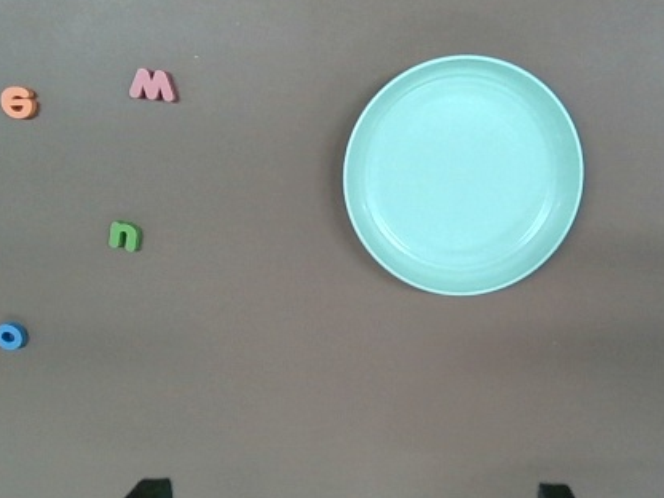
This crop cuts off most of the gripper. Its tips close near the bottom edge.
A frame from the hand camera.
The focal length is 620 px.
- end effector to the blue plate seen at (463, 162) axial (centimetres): 38
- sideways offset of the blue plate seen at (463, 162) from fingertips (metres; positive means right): 0.07
